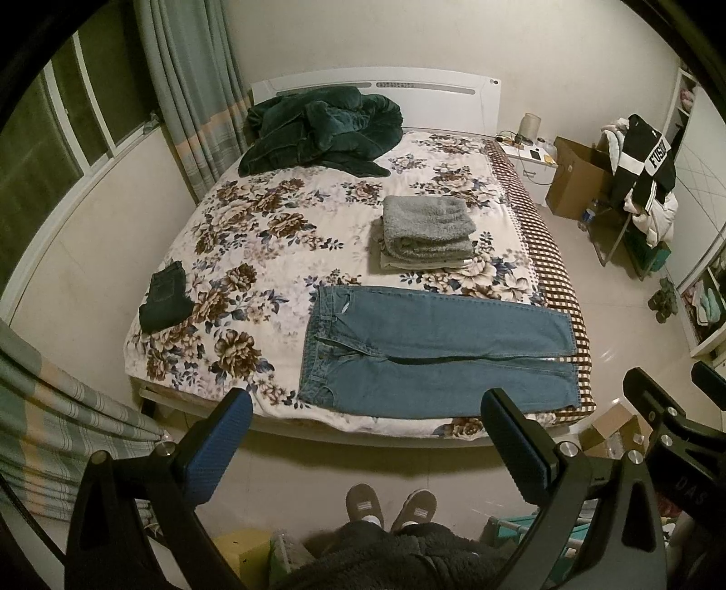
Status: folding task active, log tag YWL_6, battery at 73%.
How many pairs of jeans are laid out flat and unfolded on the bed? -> One pair of jeans is laid out flat on the bed.
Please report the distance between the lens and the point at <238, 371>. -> 71.8 centimetres.
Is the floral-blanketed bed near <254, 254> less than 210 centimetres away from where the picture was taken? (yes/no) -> Yes.
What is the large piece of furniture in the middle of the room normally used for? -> Sleeping
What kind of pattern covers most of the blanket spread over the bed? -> Floral
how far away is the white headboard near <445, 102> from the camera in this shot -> 139.6 centimetres.
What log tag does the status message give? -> The log tag is YWL_6.
